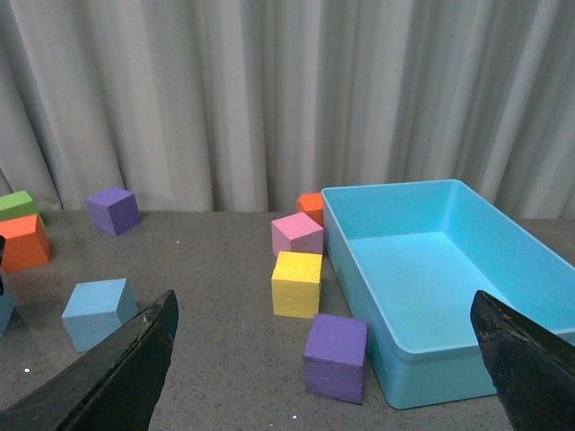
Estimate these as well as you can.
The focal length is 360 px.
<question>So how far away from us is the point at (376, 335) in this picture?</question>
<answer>366 millimeters</answer>
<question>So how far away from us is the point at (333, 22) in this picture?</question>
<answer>574 millimeters</answer>
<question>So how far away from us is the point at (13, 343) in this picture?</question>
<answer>437 millimeters</answer>
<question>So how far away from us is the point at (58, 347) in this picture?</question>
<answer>431 millimeters</answer>
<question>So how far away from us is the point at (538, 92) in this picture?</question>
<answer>621 millimeters</answer>
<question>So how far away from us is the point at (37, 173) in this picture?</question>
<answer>683 millimeters</answer>
